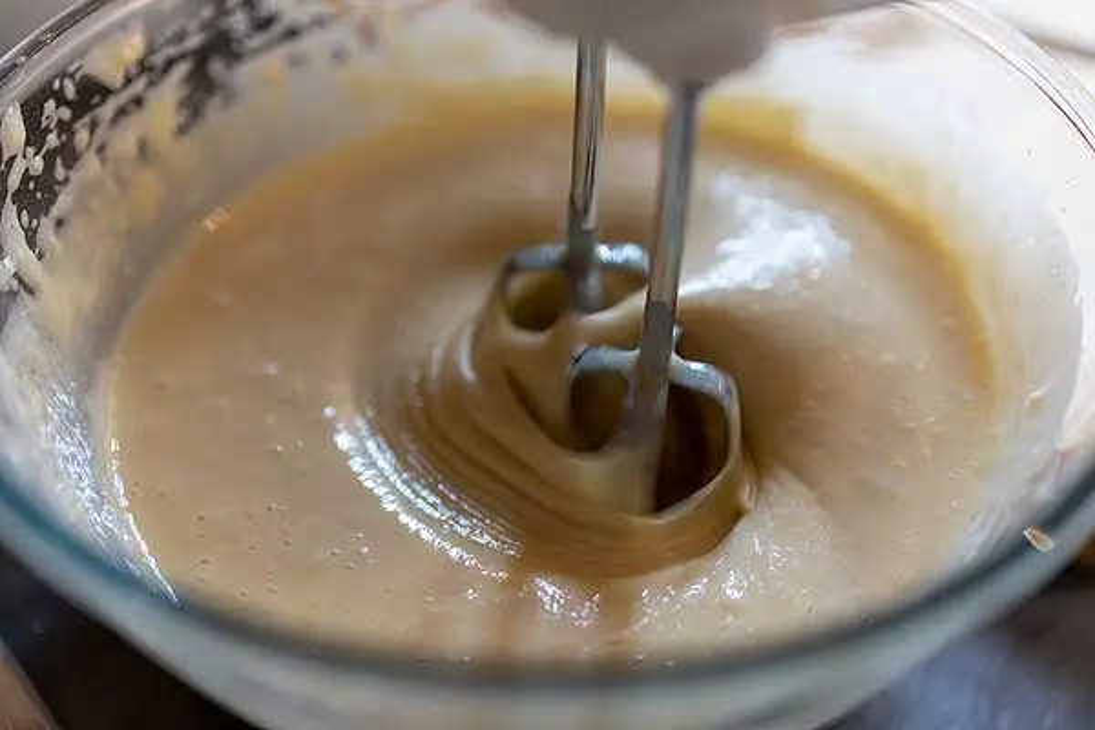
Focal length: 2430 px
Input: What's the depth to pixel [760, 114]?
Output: 72.5 cm
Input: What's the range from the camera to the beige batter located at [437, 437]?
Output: 62.5 cm
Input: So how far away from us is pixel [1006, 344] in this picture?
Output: 65.1 cm
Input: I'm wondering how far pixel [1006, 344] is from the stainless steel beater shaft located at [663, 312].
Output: 12.4 cm
